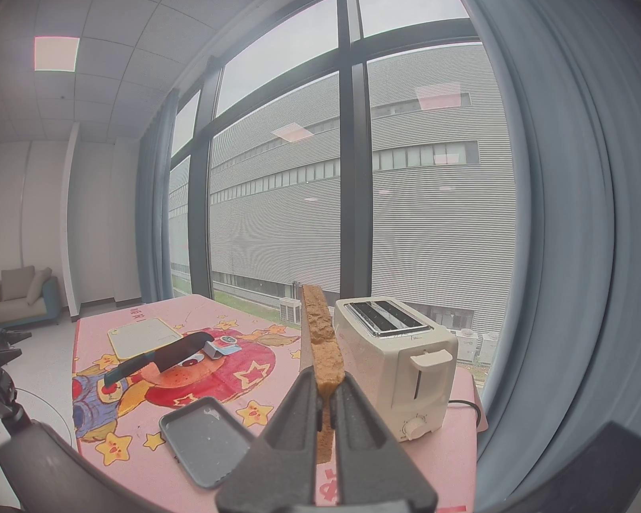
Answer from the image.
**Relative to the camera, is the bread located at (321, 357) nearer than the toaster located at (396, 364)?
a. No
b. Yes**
b.

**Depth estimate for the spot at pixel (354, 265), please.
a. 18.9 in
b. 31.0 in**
b.

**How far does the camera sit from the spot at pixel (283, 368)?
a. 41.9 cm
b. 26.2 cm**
a.

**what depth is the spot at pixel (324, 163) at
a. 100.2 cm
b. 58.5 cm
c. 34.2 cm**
a.

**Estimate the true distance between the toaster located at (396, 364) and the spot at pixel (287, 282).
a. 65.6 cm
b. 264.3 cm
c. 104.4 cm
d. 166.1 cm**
c.

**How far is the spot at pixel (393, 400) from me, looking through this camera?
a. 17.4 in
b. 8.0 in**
b.

